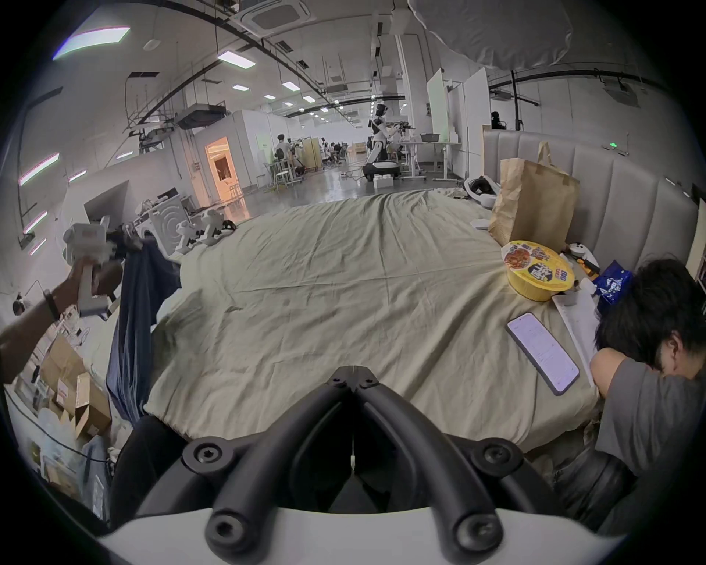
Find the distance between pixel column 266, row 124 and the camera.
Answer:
about 18.5ft
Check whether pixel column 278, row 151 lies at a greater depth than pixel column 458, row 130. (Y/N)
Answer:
Y
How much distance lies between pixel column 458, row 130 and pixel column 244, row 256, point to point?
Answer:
about 13.3ft
